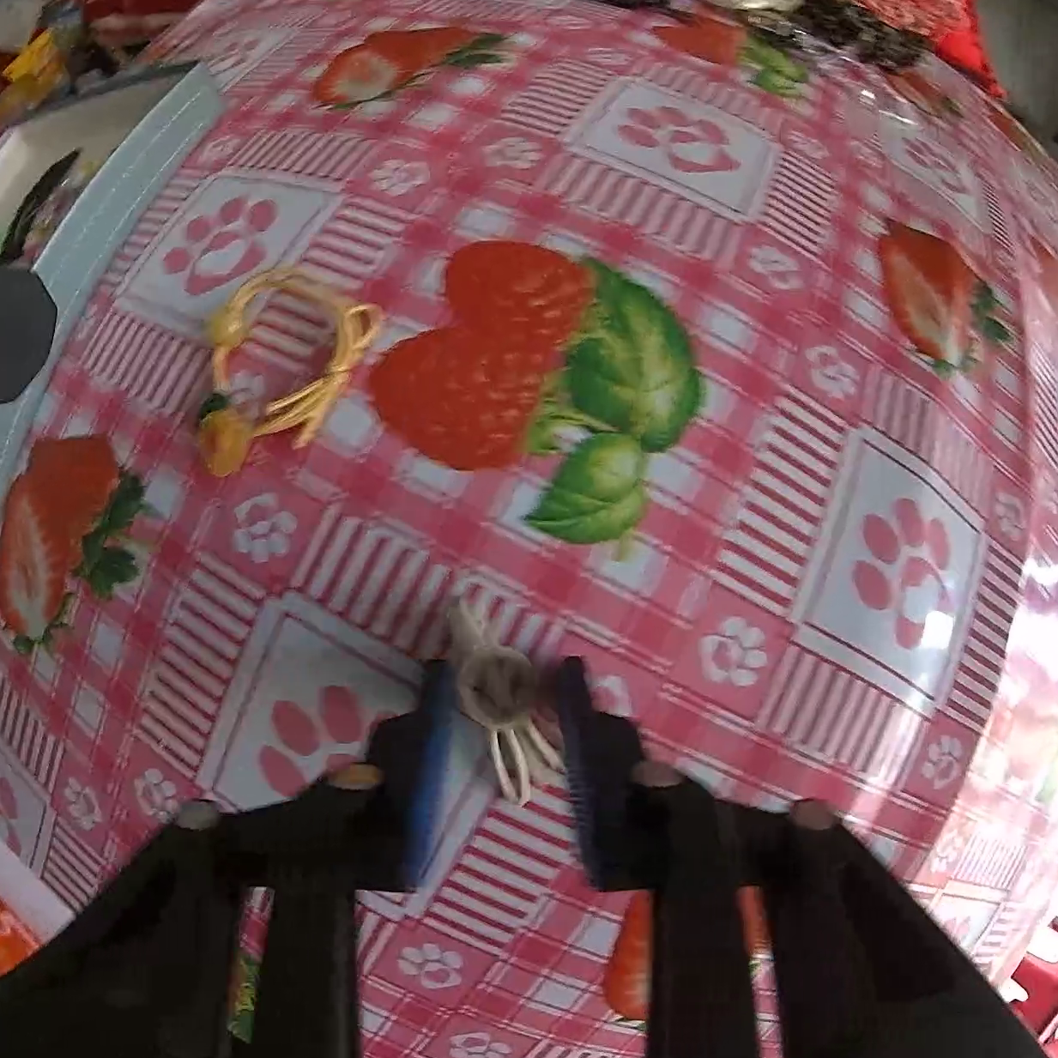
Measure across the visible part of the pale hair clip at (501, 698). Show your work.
Physical size: about 4.8 cm
Edge pixels: (454, 601), (537, 771)
Size in pixels = sqrt((537 - 454)^2 + (771 - 601)^2) = 189 px
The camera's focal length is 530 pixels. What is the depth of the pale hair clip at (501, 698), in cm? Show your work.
Distance from the camera = focal length * physical size / size in pixels = 530 * 4.8 / 189 = 13.5 cm
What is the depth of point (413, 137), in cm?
15.1
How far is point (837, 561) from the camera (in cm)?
13.0
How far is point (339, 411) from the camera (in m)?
0.138
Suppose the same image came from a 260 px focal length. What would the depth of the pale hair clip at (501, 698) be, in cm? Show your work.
Distance from the camera = focal length * physical size / size in pixels = 260 * 4.8 / 189 = 6.6 cm
